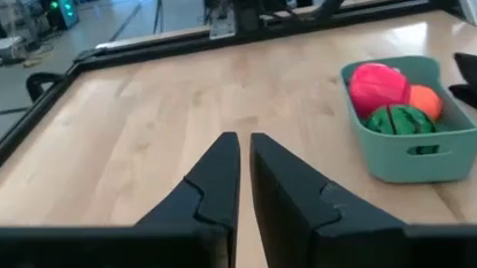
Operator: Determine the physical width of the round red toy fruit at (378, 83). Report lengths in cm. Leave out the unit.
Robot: 5.2
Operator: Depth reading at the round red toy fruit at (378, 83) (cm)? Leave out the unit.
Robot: 35.6
